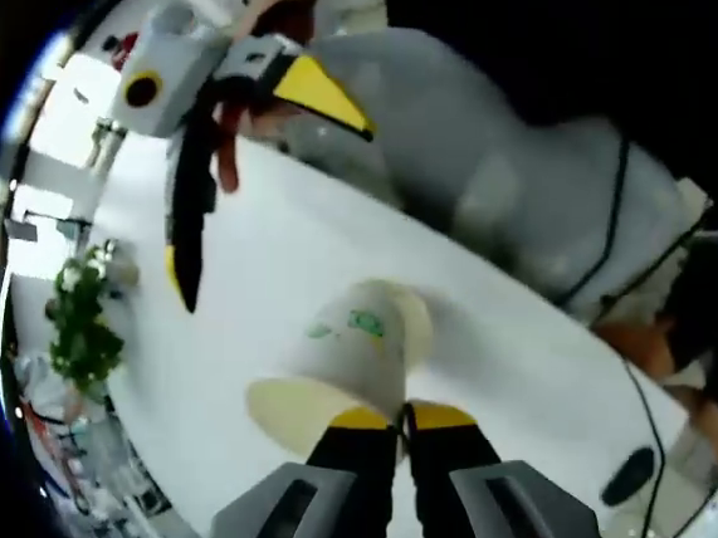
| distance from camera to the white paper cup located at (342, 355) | 10.0 centimeters |
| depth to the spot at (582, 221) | 15.5 centimeters |
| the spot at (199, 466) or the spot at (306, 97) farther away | the spot at (199, 466) |
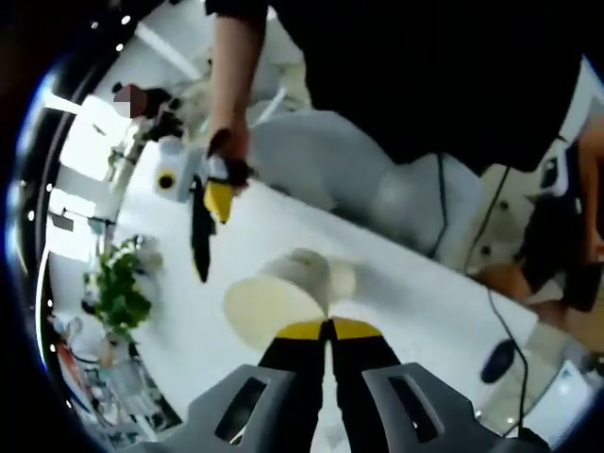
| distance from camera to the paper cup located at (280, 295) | 11.2 centimeters |
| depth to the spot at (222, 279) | 46.4 centimeters |
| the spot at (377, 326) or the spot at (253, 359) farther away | the spot at (253, 359) |
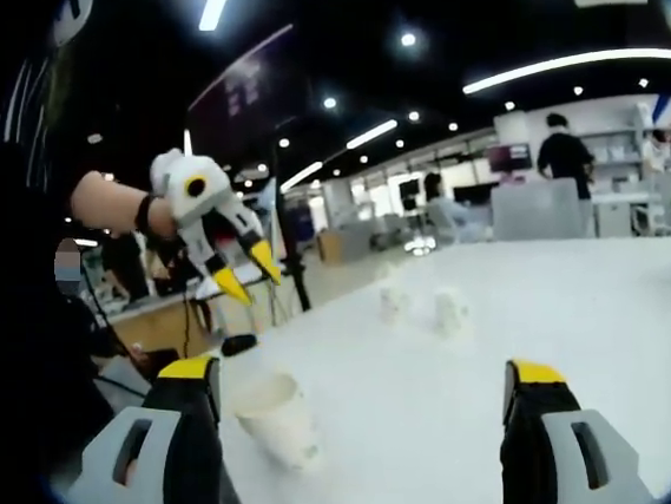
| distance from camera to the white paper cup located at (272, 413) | 16.7 centimeters |
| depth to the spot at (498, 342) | 32.2 centimeters |
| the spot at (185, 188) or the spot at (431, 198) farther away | the spot at (431, 198) |
